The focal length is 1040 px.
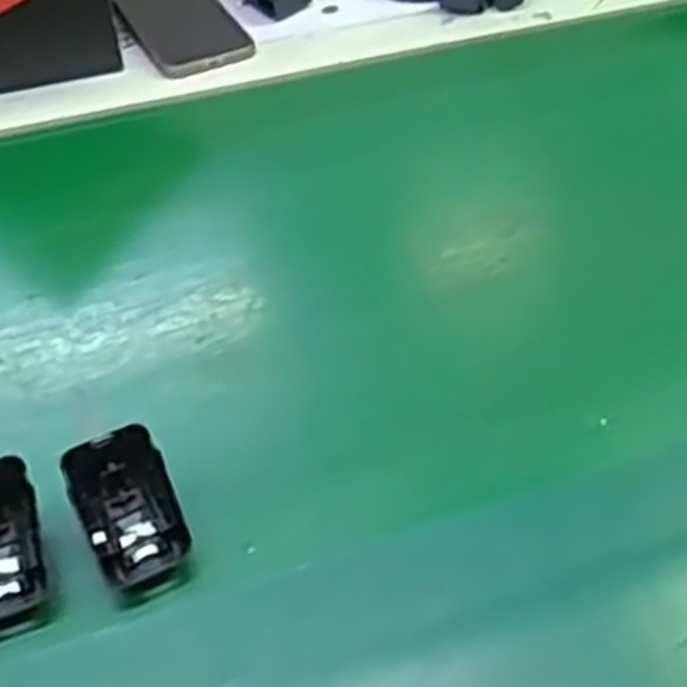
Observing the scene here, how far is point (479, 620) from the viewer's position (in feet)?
1.581

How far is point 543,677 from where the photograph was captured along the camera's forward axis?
0.468 meters

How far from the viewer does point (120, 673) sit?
18.68 inches

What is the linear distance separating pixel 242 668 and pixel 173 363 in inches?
7.27

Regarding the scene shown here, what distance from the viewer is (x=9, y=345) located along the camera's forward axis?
609mm

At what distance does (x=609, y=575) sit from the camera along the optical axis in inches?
19.48

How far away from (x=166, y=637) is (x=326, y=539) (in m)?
0.085

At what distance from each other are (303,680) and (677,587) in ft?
0.577

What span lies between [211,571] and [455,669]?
125 mm

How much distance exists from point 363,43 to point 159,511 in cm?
44.3

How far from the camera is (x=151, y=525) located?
0.516 meters

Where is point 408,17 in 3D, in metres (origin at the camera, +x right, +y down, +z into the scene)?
(0.054, -0.271, 0.838)

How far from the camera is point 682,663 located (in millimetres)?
472

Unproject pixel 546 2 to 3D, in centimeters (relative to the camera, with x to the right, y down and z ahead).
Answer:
(17.2, -28.8, 84.5)

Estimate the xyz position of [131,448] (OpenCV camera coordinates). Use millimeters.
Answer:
(-101, 49, 516)

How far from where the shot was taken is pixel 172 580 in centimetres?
51.3

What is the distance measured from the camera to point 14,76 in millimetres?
750
